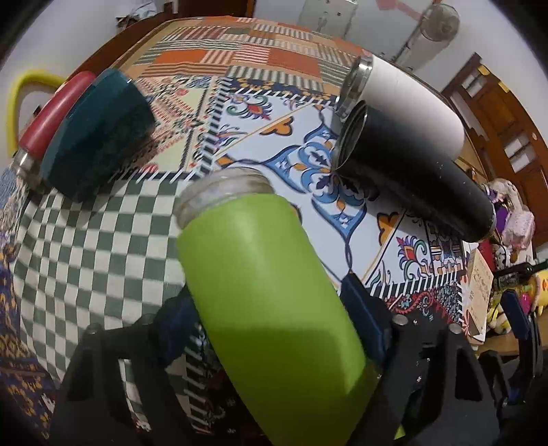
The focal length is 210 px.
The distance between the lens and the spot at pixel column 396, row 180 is 13 centimetres.
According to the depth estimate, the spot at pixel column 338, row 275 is 14 centimetres from the camera.
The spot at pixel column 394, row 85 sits 13 centimetres from the camera.
